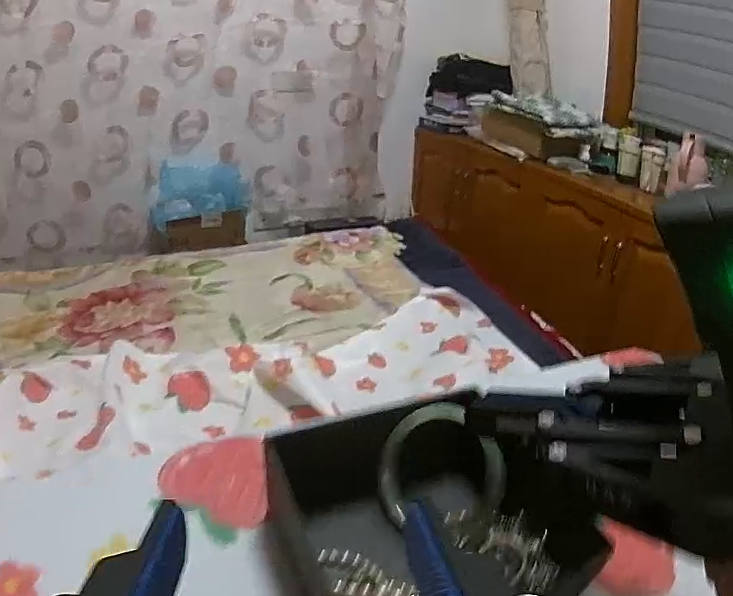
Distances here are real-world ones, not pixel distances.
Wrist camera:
<question>I'm wondering how far the spot at pixel (650, 396) is from the spot at pixel (119, 105). Roughly is fine.</question>
<answer>That's roughly 2.0 meters.</answer>
<question>Would you say the spot at pixel (447, 439) lies more than 0.1 meters from where the camera is? Return a boolean.</question>
<answer>true</answer>
<question>Could you check if the spot at pixel (181, 260) is closer to the camera than 2 meters? Return a boolean.</question>
<answer>true</answer>
<question>Tell me the distance from the viewpoint to the spot at pixel (650, 396). Roughly is fine.</question>
<answer>It's 0.2 meters away.</answer>
<question>Which one is closer to the lens, the spot at pixel (224, 317) or the spot at pixel (306, 41), in this image?</question>
<answer>The spot at pixel (224, 317), I think.</answer>
